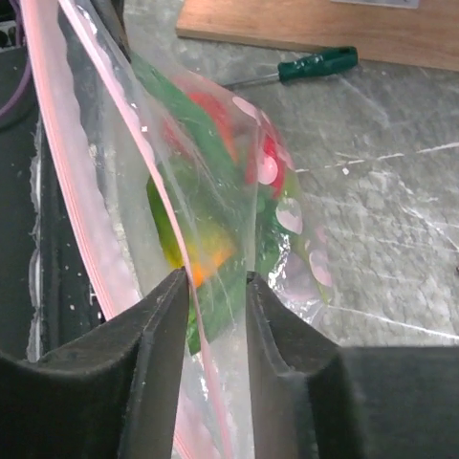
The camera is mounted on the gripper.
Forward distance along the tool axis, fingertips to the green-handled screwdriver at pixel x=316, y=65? about 34.2 cm
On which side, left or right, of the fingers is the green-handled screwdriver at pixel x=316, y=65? right
